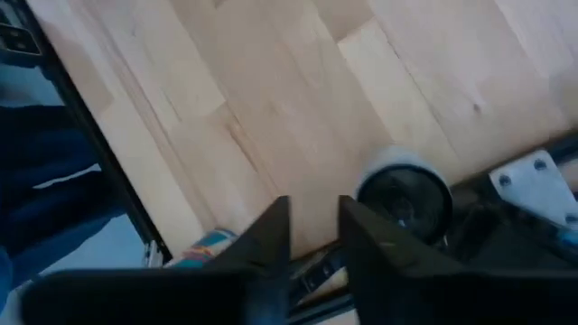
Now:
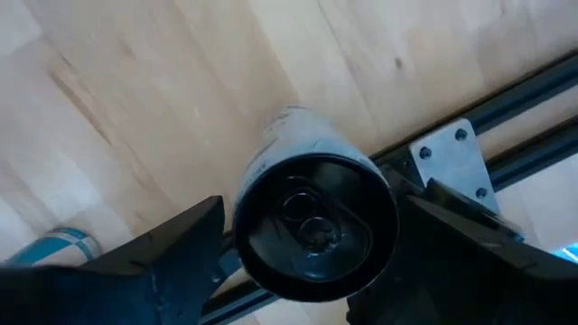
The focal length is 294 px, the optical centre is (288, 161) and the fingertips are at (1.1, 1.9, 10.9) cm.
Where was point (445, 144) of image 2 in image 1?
[525, 173]
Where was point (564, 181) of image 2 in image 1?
out of view
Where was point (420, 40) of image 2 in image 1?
[495, 87]
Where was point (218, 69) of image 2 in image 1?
[331, 118]
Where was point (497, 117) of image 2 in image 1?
[575, 151]
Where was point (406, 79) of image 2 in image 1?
[485, 120]
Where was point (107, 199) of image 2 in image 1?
[251, 210]
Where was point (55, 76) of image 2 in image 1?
[229, 128]
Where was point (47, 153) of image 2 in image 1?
[219, 178]
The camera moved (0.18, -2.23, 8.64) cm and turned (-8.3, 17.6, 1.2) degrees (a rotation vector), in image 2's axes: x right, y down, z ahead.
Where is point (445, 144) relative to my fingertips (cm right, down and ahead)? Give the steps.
Same point in image 1: (525, 173)
Lens distortion: small
With the camera's turn undone = (525, 173) rotated by (8.3, -17.6, -1.2) degrees = (403, 128)
Disparity in x = 403 − 445 = -42 px
Pixels from centre = 403 − 288 = 115 px
Depth = (focal length × move right − pixels from centre × move ahead) / disparity = (294 × 0.18 − 115 × 8.64) / (-42) = (52.92 − 993.6) / (-42) = -940.68 / (-42) = 22.4 cm
Right of the camera = (x − centre x) × depth / focal length = (445 − 288) × 22.4 / 294 = 12.0 cm
Down from the camera = (y − centre y) × depth / focal length = (144 − 161) × 22.4 / 294 = -1.3 cm
From the fingertips = (right, down, depth) − fingertips = (12.0, -1.3, 22.4) − (1.1, 1.9, 10.9) = (10.9, -3.2, 11.5) cm
Would the fingertips close on that exact spot? no
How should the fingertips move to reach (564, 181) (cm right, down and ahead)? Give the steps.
Same point in image 1: out of view, so can't triangulate
Estimated depth ≈ 25.1 cm
Right of the camera ≈ 24.0 cm
Down from the camera ≈ 1.8 cm
From the fingertips = (right, down, depth) − fingertips = (24.0, 1.8, 25.1) − (1.1, 1.9, 10.9) = (22.9, -0.1, 14.2) cm
Would the fingertips close on that exact spot? no
